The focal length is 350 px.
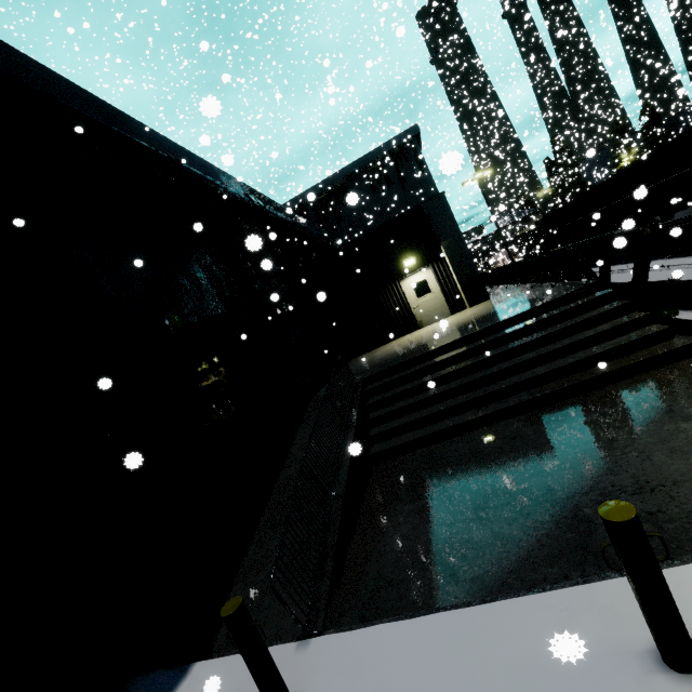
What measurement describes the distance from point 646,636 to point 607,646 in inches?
11.2

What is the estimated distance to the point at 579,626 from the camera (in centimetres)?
284

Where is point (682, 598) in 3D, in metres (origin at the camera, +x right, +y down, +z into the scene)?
(2.63, 1.97, 2.70)

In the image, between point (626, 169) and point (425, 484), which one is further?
point (626, 169)

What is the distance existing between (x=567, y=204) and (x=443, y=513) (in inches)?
874

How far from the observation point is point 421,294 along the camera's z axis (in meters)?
15.9

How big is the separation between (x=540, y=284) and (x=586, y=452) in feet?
29.5

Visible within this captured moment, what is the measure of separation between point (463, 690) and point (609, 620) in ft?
4.28

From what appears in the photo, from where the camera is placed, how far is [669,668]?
2355 mm

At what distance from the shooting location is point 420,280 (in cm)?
1577

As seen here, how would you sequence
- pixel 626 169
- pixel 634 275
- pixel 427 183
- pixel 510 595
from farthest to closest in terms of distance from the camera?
pixel 427 183 → pixel 626 169 → pixel 634 275 → pixel 510 595

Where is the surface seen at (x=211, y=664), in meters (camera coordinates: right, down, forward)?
(-1.65, 3.89, 4.23)

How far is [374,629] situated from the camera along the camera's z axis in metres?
3.67

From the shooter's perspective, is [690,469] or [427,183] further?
[427,183]

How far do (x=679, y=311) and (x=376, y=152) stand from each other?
2658cm

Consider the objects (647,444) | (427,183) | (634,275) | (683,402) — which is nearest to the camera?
(647,444)

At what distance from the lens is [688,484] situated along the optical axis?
3738 mm

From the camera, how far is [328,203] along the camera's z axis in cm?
3209

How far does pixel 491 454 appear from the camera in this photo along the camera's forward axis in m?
6.05

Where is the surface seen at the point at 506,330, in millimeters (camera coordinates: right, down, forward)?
(4180, -408, 9008)

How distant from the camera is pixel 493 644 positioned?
300 centimetres

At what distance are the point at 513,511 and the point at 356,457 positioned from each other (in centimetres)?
334

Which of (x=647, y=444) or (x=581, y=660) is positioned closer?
(x=581, y=660)
